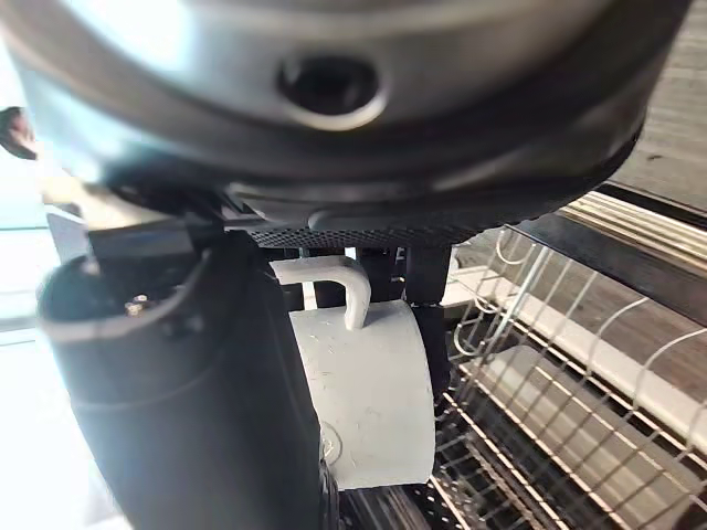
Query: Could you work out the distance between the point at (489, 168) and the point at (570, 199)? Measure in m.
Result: 0.022m
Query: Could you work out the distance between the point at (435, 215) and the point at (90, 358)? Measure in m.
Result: 0.058m
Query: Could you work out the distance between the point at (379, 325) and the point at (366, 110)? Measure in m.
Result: 0.085m
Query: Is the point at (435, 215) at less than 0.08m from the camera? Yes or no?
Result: yes
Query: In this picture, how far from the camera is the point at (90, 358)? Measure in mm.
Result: 47mm
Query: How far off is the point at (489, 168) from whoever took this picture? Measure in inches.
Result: 2.1in
